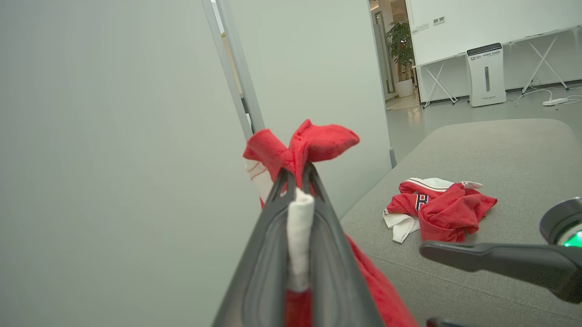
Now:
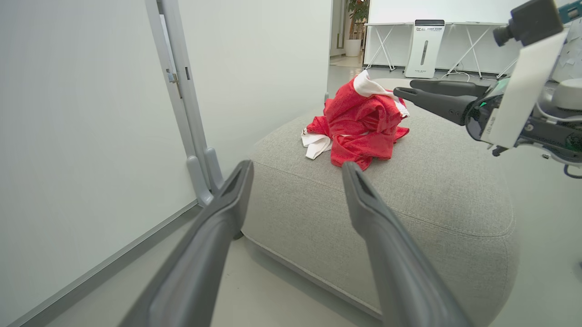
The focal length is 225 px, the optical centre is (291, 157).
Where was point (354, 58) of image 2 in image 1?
[409, 97]
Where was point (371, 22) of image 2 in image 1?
[419, 64]
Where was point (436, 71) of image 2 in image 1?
[508, 92]
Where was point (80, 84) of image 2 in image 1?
[201, 198]
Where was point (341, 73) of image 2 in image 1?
[399, 117]
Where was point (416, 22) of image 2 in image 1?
[469, 52]
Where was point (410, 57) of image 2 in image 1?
[472, 86]
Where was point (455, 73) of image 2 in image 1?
[532, 91]
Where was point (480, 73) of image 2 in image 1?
[564, 83]
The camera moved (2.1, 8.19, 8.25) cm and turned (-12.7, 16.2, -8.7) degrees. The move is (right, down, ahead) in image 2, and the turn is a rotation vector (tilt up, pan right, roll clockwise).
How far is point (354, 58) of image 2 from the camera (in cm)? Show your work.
Match in image 1: (409, 97)
Lens distortion: small
Without the rotation = (409, 97) rotated by (12.7, -16.2, 8.7) degrees = (353, 63)
Parallax in y = 63 − 58 = 5 px, too small to triangulate
Depth ≈ 421.4 cm
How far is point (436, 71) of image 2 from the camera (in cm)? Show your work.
Match in image 1: (508, 92)
Lens distortion: too large to triangulate
Depth ≈ 262.0 cm
